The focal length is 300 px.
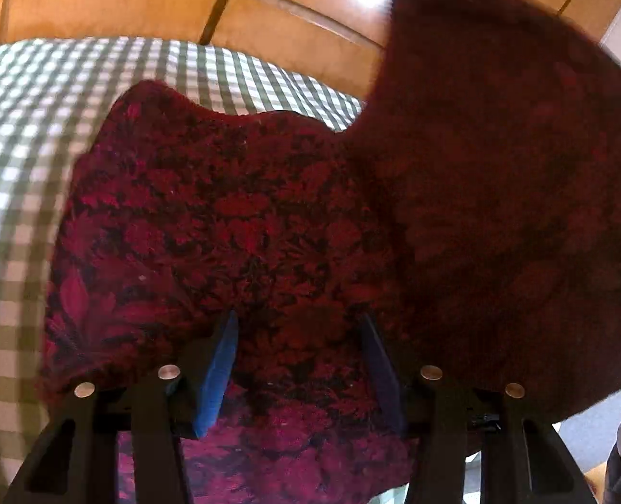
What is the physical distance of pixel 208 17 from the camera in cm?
34.2

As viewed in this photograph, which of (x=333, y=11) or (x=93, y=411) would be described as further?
(x=333, y=11)

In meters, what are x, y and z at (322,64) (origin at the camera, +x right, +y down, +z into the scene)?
(0.026, -0.368, 0.500)

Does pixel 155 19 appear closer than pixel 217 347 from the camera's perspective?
No

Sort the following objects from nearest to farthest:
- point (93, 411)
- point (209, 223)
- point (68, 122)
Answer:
1. point (93, 411)
2. point (209, 223)
3. point (68, 122)

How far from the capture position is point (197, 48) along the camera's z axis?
0.356 metres

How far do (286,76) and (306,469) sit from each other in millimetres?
530

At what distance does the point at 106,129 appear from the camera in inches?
4.77

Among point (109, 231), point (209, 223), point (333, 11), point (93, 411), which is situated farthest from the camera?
point (333, 11)

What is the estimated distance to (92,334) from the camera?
0.089m

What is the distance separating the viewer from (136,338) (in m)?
0.100

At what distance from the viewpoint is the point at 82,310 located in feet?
0.294

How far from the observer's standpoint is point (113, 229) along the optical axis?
109mm

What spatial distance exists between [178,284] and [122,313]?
29mm

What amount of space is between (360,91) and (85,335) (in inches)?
26.13

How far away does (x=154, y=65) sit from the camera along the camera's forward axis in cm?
28.4

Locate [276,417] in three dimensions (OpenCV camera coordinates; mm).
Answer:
(-13, 67, 106)

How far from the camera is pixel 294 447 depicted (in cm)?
10.2

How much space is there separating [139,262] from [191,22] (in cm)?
45.2

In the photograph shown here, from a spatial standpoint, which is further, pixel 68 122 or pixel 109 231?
pixel 68 122

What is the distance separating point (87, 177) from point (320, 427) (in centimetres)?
15.4

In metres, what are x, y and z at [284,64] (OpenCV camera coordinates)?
(-0.046, -0.351, 0.472)

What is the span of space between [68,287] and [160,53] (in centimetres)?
37.8
